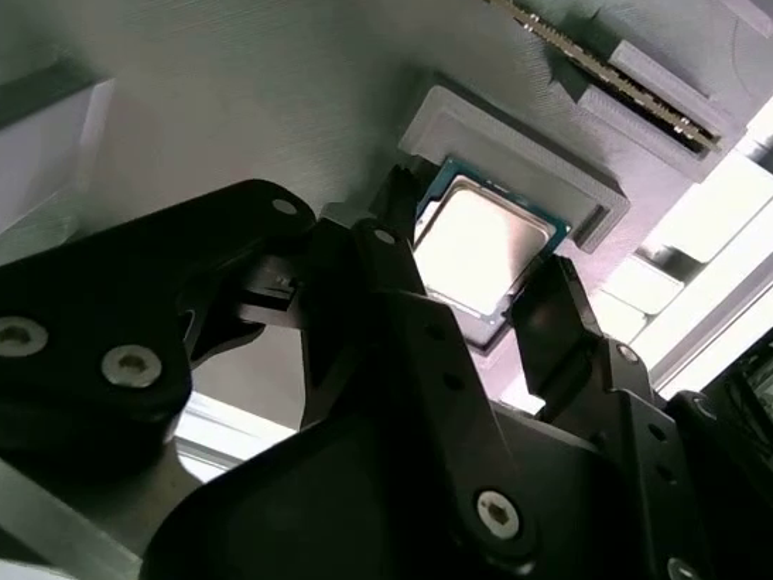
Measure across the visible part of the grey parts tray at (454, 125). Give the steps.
True span ≈ 5.8 cm
Edge pixels: (417, 111), (617, 222)
Apparent span = √((617 − 417)² + (222 − 111)²) = 229 px
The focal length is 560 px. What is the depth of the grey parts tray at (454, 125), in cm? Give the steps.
Distance from the camera = focal length × true span ÷ apparent span = 560 × 5.8 ÷ 229 = 14.2 cm
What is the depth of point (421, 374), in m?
0.080
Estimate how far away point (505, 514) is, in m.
0.065
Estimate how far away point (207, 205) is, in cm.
10.0
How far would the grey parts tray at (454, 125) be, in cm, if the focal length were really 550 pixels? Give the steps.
Distance from the camera = focal length × true span ÷ apparent span = 550 × 5.8 ÷ 229 = 13.9 cm
